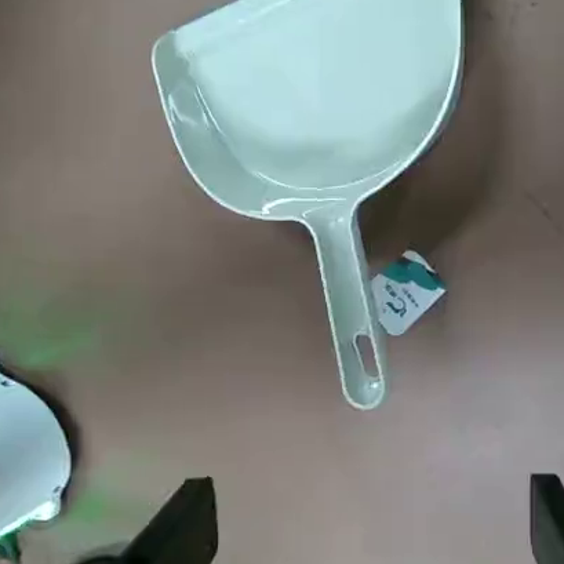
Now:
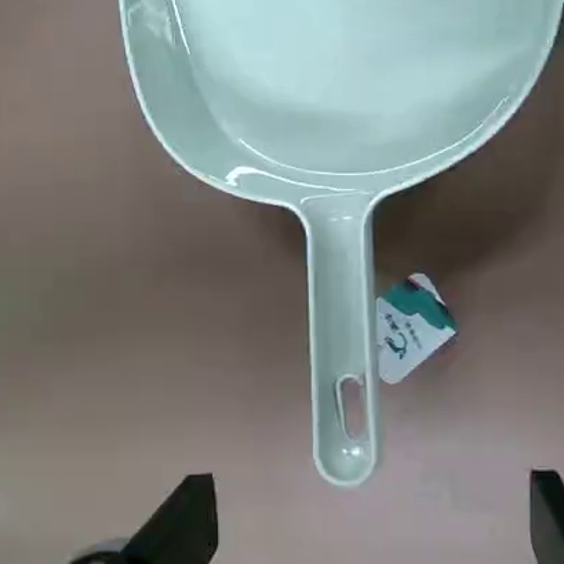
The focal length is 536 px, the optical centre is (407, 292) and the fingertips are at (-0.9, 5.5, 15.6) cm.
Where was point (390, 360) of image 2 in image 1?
[393, 319]
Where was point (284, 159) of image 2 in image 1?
[292, 183]
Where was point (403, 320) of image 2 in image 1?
[400, 288]
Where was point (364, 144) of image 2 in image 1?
[348, 160]
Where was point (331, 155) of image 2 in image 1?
[325, 173]
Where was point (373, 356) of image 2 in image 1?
[373, 316]
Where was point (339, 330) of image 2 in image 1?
[347, 301]
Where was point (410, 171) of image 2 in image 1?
[379, 178]
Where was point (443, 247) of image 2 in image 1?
[424, 226]
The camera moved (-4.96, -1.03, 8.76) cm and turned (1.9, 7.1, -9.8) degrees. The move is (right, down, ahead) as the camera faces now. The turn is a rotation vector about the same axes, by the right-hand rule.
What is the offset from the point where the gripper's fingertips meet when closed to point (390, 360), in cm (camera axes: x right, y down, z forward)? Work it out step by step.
Same point in image 1: (393, 319)
Lens distortion: small
Without the rotation = (393, 319) rotated by (-1.9, -7.1, 9.8) degrees = (320, 329)
Disparity in x = 320 − 390 = -70 px
Pixels from centre = 320 − 407 = -87 px
Depth = (focal length × move right − pixels from centre × move ahead) / disparity = (536 × (-4.96) − (-87) × 8.76) / (-70) = (-2658.56 − (-762.12)) / (-70) = -1896.44 / (-70) = 27.1 cm
Right of the camera = (x − centre x) × depth / focal length = (390 − 407) × 27.1 / 536 = -0.9 cm
Down from the camera = (y − centre y) × depth / focal length = (360 − 292) × 27.1 / 536 = 3.4 cm
Offset = (right, down, depth) − fingertips = (-0.9, 3.4, 27.1) − (-0.9, 5.5, 15.6) = (0.0, -2.1, 11.5) cm
Is that point where the fingertips would close? no
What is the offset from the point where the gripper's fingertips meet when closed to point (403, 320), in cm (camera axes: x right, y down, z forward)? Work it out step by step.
Same point in image 1: (400, 288)
Lens distortion: small
Without the rotation = (400, 288) rotated by (-1.9, -7.1, 9.8) degrees = (333, 299)
Disparity in x = 333 − 403 = -70 px
Pixels from centre = 333 − 407 = -74 px
Depth = (focal length × move right − pixels from centre × move ahead) / disparity = (536 × (-4.96) − (-74) × 8.76) / (-70) = (-2658.56 − (-648.24)) / (-70) = -2010.32 / (-70) = 28.7 cm
Right of the camera = (x − centre x) × depth / focal length = (403 − 407) × 28.7 / 536 = -0.2 cm
Down from the camera = (y − centre y) × depth / focal length = (320 − 292) × 28.7 / 536 = 1.5 cm
Offset = (right, down, depth) − fingertips = (-0.2, 1.5, 28.7) − (-0.9, 5.5, 15.6) = (0.7, -4.0, 13.1) cm
Is that point where the fingertips would close? no
